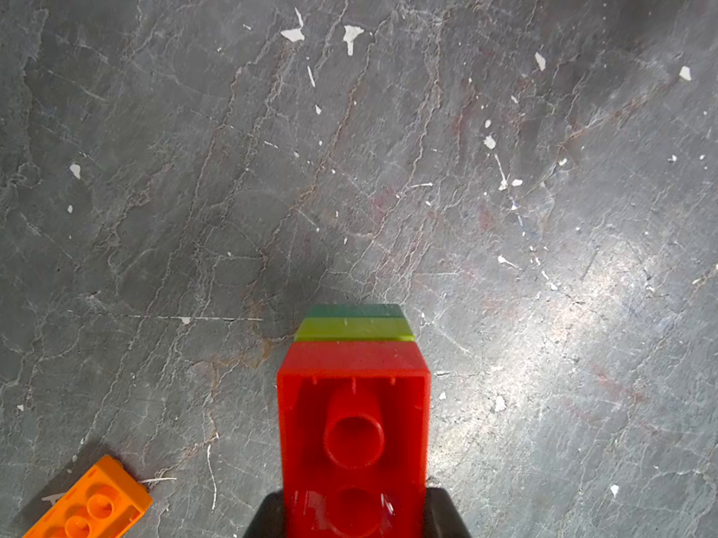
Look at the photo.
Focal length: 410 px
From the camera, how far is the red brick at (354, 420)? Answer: roughly 8.0 centimeters
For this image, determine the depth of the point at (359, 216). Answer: roughly 18.2 centimeters
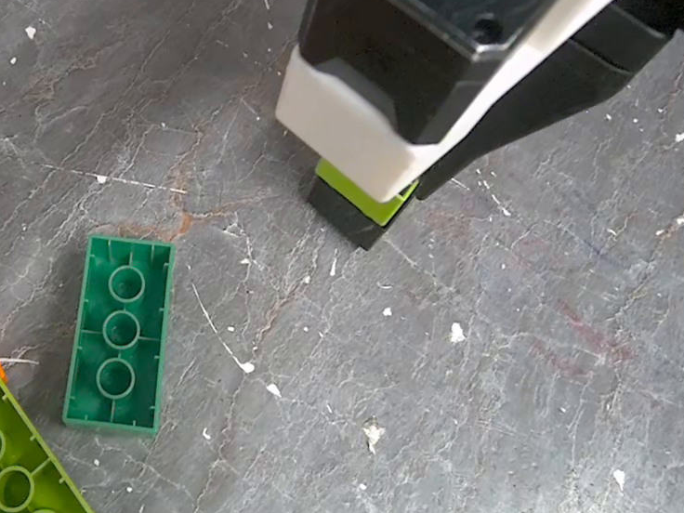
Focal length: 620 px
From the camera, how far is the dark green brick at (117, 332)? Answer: roughly 20.9 centimeters
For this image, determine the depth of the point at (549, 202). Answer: roughly 30.2 centimeters
